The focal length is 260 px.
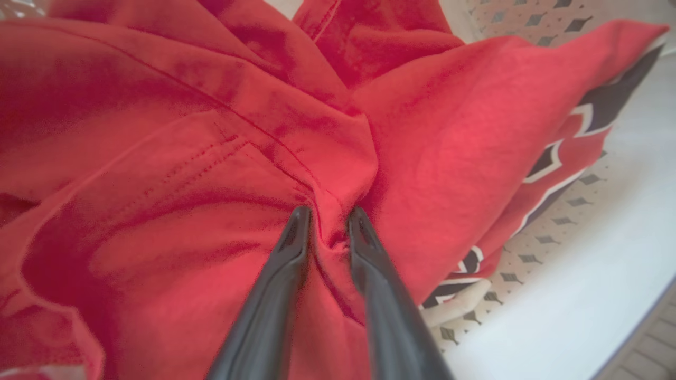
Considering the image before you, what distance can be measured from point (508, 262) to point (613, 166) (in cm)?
6.2

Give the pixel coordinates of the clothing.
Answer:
[449,132]

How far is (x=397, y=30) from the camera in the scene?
13.9 centimetres

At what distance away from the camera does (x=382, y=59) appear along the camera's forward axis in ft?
0.436

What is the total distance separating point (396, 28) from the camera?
139 mm

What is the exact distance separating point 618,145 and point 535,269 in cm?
6.9

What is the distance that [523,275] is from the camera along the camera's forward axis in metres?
0.106

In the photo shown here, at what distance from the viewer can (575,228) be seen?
0.347 ft

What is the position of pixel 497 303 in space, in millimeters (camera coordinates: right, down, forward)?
(67, 50, 104)

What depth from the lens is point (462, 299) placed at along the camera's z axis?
0.360 feet

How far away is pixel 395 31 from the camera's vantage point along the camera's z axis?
0.453 feet

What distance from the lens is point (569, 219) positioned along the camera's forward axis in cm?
10.9

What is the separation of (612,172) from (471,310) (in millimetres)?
86

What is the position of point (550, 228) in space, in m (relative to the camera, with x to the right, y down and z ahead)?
(0.095, 0.021, 0.112)
